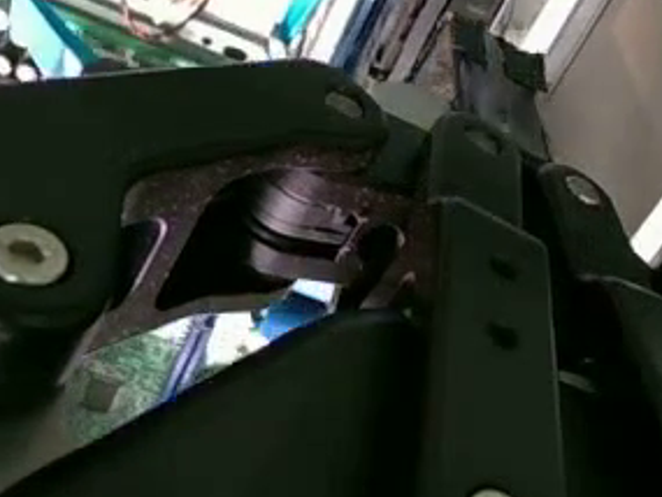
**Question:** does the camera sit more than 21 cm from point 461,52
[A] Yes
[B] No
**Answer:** B

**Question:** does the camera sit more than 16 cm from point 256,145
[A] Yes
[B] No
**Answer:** B

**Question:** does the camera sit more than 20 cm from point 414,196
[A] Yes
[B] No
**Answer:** B

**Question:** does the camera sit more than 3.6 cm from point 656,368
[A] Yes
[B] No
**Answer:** A

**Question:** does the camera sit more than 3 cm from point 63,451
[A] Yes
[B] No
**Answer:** A

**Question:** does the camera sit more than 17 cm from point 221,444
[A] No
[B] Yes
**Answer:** A

